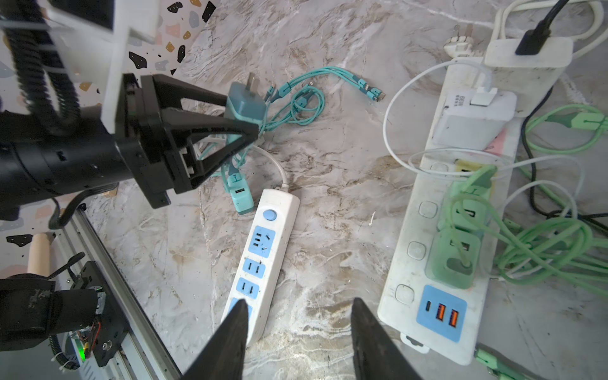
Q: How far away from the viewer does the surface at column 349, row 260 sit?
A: 26.4 cm.
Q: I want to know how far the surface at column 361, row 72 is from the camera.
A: 34.2 cm.
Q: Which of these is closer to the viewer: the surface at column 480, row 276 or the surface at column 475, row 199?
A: The surface at column 475, row 199.
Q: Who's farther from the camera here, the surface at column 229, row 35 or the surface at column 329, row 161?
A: The surface at column 229, row 35.
